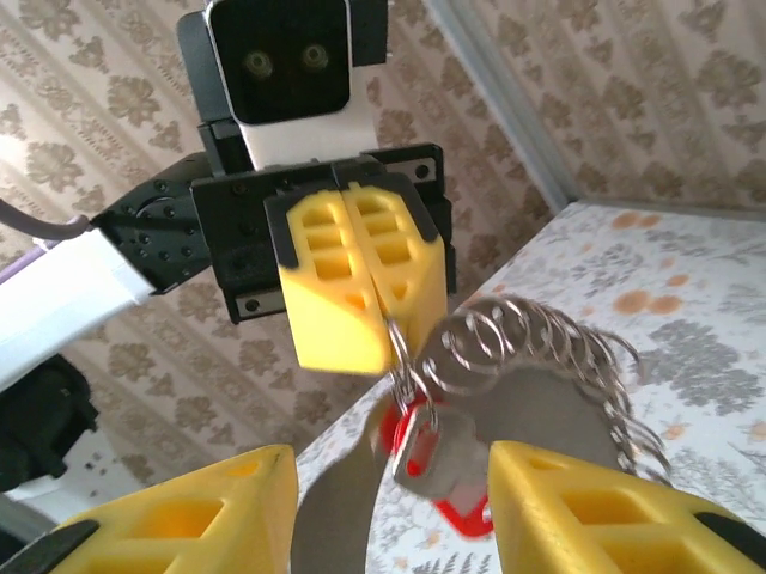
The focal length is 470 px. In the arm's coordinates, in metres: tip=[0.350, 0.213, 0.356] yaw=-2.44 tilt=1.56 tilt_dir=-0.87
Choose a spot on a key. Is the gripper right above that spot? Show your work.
Key: at (421, 452)
Where the gripper would land: below the picture
Offset right in the picture ≈ -0.004 m
Offset up in the picture ≈ 0.020 m
Picture right, in the arm's axes = (cos(yaw), sin(yaw)) = (cos(-2.44), sin(-2.44)) = (-0.764, -0.645)
Picture up, in the arm's axes = (-sin(yaw), cos(yaw)) = (0.645, -0.764)
Move = offset right × picture right + offset up × picture up = -0.004 × (-0.764, -0.645) + 0.020 × (0.645, -0.764) = (0.016, -0.013) m
New position = tip + move = (0.350, 0.213) + (0.016, -0.013) = (0.366, 0.200) m
Length of the move = √(0.016² + (-0.013)²) = 0.021 m
Lined up (within 0.02 m)? 0.021 ≥ 0.02, so no
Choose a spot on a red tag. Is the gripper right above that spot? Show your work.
Red tag: at (460, 516)
Where the gripper would land: below the picture
Offset right in the picture ≈ -0.007 m
Offset up in the picture ≈ 0.018 m
Picture right, in the arm's axes = (cos(yaw), sin(yaw)) = (cos(-2.44), sin(-2.44)) = (-0.764, -0.645)
Picture up, in the arm's axes = (-sin(yaw), cos(yaw)) = (0.645, -0.764)
Move = offset right × picture right + offset up × picture up = -0.007 × (-0.764, -0.645) + 0.018 × (0.645, -0.764) = (0.017, -0.009) m
New position = tip + move = (0.350, 0.213) + (0.017, -0.009) = (0.367, 0.204) m
Length of the move = √(0.017² + (-0.009)²) = 0.019 m
Lined up (within 0.02 m)? 0.019 < 0.02, so yes
